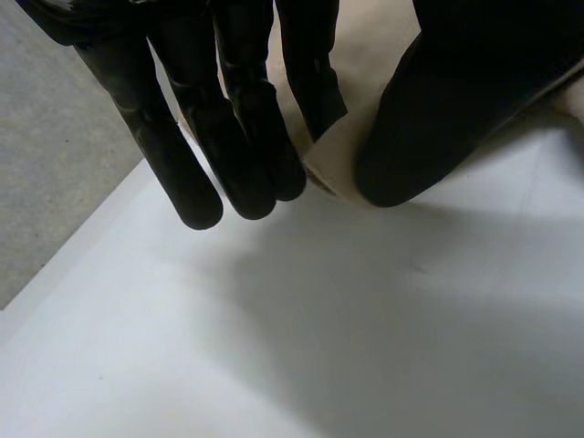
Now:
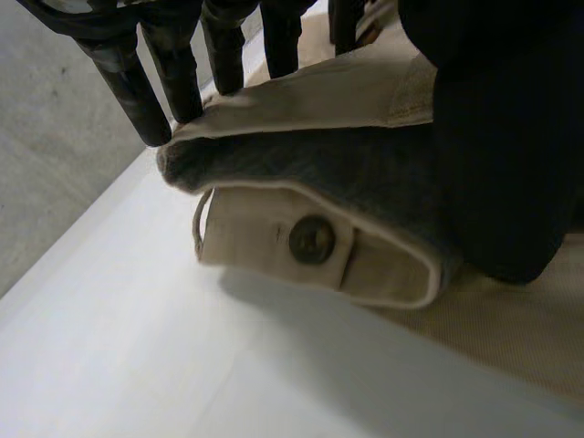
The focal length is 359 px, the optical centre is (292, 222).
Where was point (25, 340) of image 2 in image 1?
[132, 237]
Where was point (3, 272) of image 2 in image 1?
[68, 212]
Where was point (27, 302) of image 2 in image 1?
[112, 221]
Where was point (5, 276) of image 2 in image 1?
[69, 217]
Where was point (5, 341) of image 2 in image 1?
[102, 250]
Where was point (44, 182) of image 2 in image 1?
[107, 118]
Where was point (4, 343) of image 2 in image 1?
[100, 252]
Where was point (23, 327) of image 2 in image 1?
[120, 233]
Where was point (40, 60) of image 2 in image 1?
out of view
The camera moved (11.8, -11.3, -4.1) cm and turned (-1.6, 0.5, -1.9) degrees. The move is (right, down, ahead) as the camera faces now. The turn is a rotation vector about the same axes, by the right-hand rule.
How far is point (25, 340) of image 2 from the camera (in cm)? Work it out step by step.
Match in image 1: (132, 237)
Lens distortion: small
With the camera's turn undone = (132, 237) rotated by (1.6, -0.5, 1.9) degrees = (128, 222)
Disparity in y = 222 - 340 = -118 px
Pixels from centre = 222 - 222 = 0 px
Depth = (focal length · move down - pixels from centre · move ahead) / disparity = (359 · (-11.3) - 0 · (-4.1)) / (-118) = (-4056.7 - 0) / (-118) = -4056.7 / (-118) = 34.4 cm
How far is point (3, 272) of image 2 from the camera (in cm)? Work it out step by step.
Match in image 1: (68, 212)
Lens distortion: small
With the camera's turn undone = (68, 212) rotated by (1.6, -0.5, 1.9) degrees = (64, 194)
Disparity in y = 194 - 272 = -78 px
Pixels from centre = 194 - 222 = -28 px
Depth = (focal length · move down - pixels from centre · move ahead) / disparity = (359 · (-11.3) - (-28) · (-4.1)) / (-78) = (-4056.7 - 114.8) / (-78) = -4171.5 / (-78) = 53.5 cm
